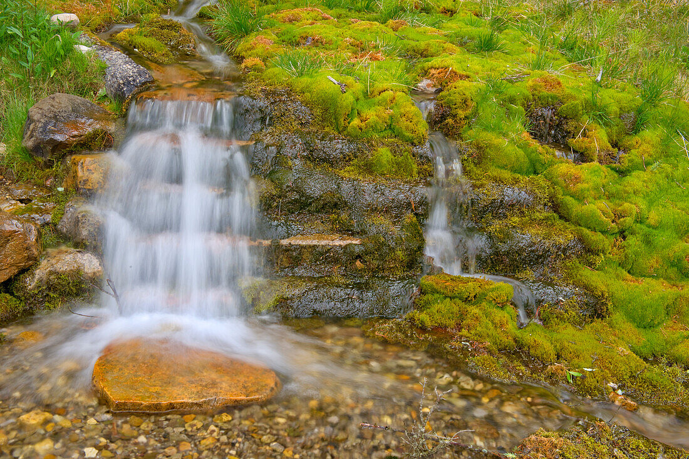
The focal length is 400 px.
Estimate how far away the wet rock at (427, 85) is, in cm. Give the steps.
Opposite edges: (416, 84), (441, 90)
Physical size ≈ 40.0 cm
Size in pixels = sqrt((441 - 416)^2 + (90 - 84)^2) = 26 px
Depth = focal length * physical size / size in pixels = 400 * 40.0 / 26 = 615.4 cm
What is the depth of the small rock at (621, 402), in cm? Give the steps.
Opposite edges: (609, 394), (637, 409)
Physical size ≈ 27.9 cm
Size in pixels = sqrt((637 - 609)^2 + (409 - 394)^2) = 32 px
Depth = focal length * physical size / size in pixels = 400 * 27.9 / 32 = 348.8 cm
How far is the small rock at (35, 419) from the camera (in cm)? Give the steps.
Opposite edges: (21, 425), (49, 412)
Physical size ≈ 22.8 cm
Size in pixels = sqrt((49 - 21)^2 + (425 - 412)^2) = 31 px
Depth = focal length * physical size / size in pixels = 400 * 22.8 / 31 = 294.2 cm
